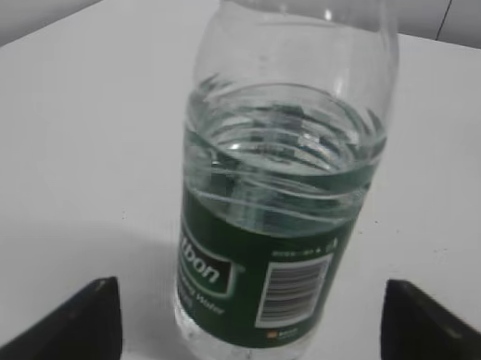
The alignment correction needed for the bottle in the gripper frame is 1.1 cm to the right and 3.0 cm up.
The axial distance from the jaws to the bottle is 1.4 cm.
